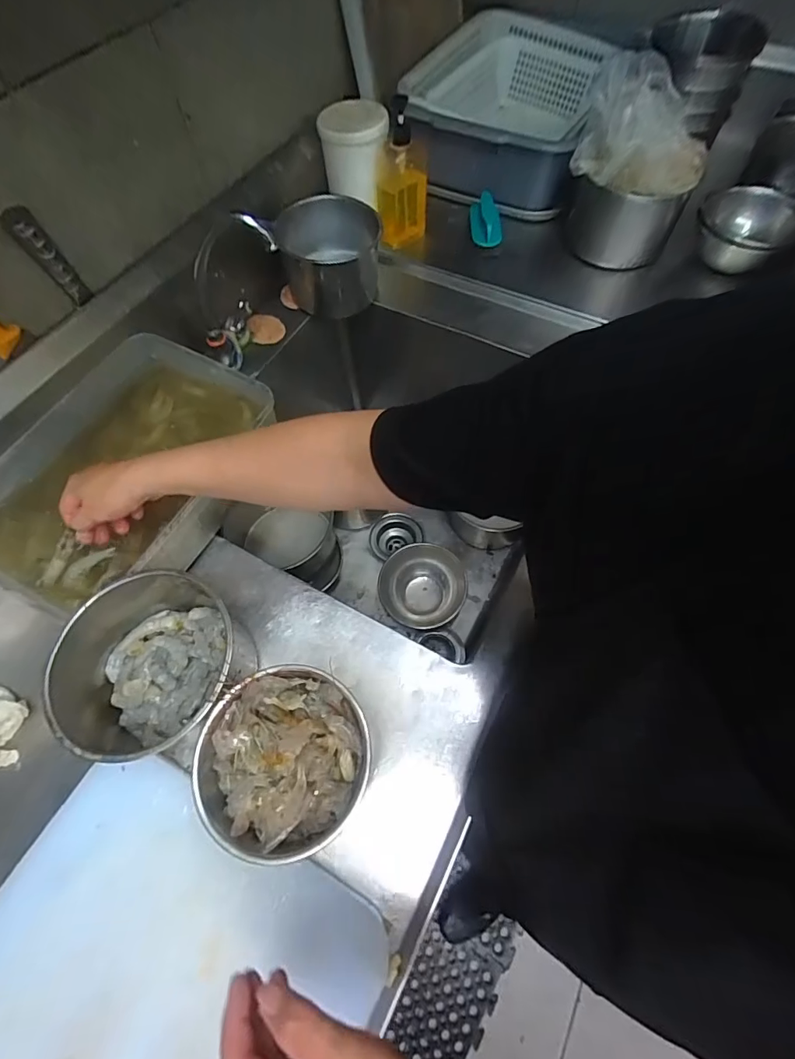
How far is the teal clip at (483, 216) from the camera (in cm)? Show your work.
Edges: (482, 192), (490, 249)
Actual span ≈ 10.5 cm
Span in the image = sqrt((490 - 482)^2 + (249 - 192)^2) = 58 px
Focal length ≈ 450 px
Distance from the camera = focal length * actual span / span in the image = 450 * 10.5 / 58 = 81.5 cm
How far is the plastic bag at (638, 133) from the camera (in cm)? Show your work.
Edges: (644, 50), (643, 196)
Actual span ≈ 22.2 cm
Span in the image = sqrt((644 - 643)^2 + (196 - 50)^2) = 146 px
Distance from the camera = focal length * actual span / span in the image = 450 * 22.2 / 146 = 68.4 cm
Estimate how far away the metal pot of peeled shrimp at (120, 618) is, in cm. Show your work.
Edges: (61, 744), (214, 591)
Actual span ≈ 22.8 cm
Span in the image = sqrt((214 - 61)^2 + (744 - 591)^2) = 216 px
Distance from the camera = focal length * actual span / span in the image = 450 * 22.8 / 216 = 47.5 cm
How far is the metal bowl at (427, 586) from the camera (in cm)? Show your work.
Edges: (377, 586), (467, 586)
Actual span ≈ 17.9 cm
Span in the image = 467 - 377 = 90 px
Distance from the camera = focal length * actual span / span in the image = 450 * 17.9 / 90 = 89.5 cm
